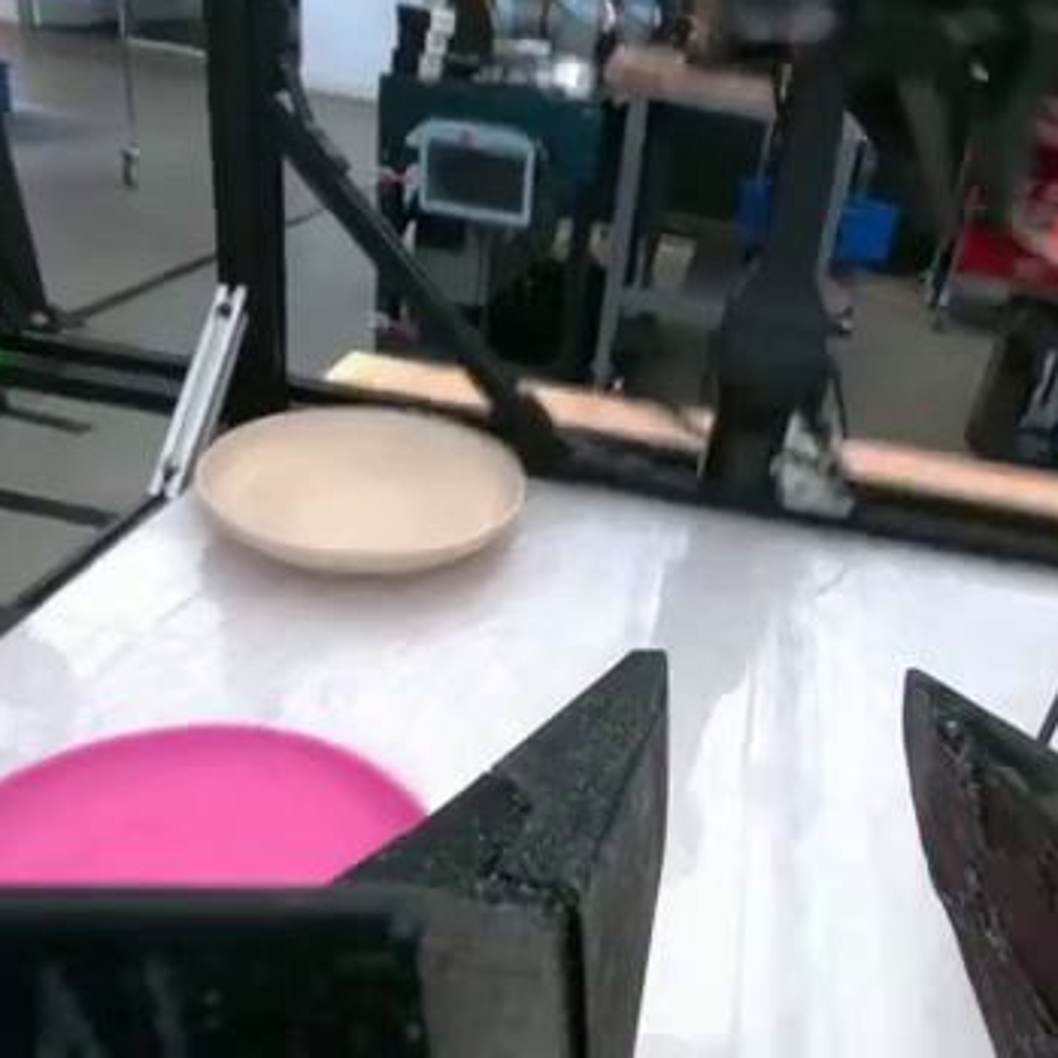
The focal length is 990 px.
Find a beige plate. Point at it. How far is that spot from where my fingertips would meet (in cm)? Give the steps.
Where the fingertips would meet: pixel (772, 684), depth: about 10.9 cm
Beige plate: pixel (359, 492), depth: about 63.1 cm
Forward = object depth - fingertip depth = 63.1 - 10.9 = 52.2 cm
Right of the fingertips: about -21.4 cm
Down from the fingertips: about -3.4 cm
Straight-line distance = sqrt(forward^2 + right^2 + down^2) = sqrt(52.2^2 + (-21.4)^2 + (-3.4)^2) = 56.5 cm
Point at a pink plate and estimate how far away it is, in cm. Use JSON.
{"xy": [204, 804], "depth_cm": 38.2}
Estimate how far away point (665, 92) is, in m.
2.418
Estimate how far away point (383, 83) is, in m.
2.370
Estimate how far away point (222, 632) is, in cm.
49.5
